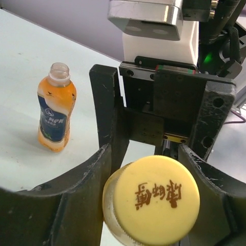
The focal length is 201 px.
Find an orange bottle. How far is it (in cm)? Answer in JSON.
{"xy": [55, 107], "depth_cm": 33.5}
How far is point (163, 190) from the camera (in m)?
0.07
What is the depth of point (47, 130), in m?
0.39
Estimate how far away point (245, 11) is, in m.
0.28
